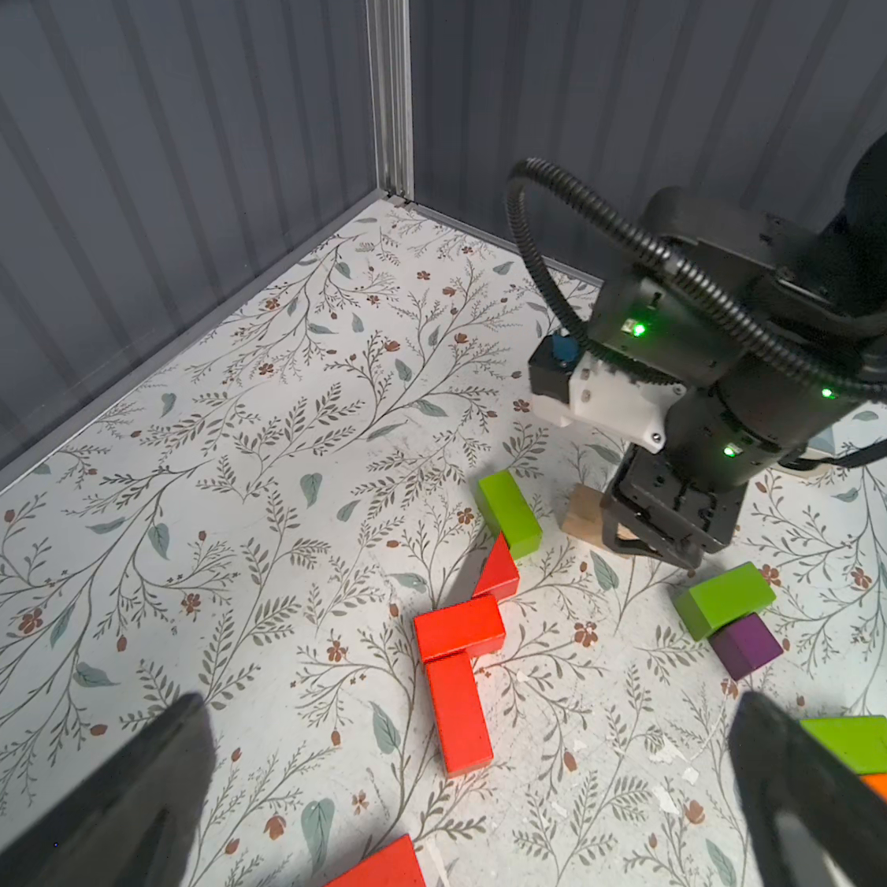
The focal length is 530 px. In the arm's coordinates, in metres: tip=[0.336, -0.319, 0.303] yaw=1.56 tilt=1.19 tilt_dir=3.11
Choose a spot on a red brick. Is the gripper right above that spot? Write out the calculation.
Red brick: pixel (456, 719)
Spot straight below the gripper: (444, 853)
Gap right in the picture ≈ 0.005 m
Gap up in the picture ≈ 0.060 m
Picture right, in the arm's axes = (cos(yaw), sin(yaw)) = (cos(1.56), sin(1.56)) = (0.011, 1.000)
Picture up, in the arm's axes = (-sin(yaw), cos(yaw)) = (-1.000, 0.011)
Move = gap right × picture right + gap up × picture up = 0.005 × (0.011, 1.000) + 0.060 × (-1.000, 0.011) = (-0.060, 0.006) m
New position = tip + move = (0.336, -0.319) + (-0.060, 0.006) = (0.276, -0.313) m
Length of the move = √((-0.060)² + 0.006²) = 0.060 m
Lined up (within 0.02 m)? 0.060 ≥ 0.02, so no
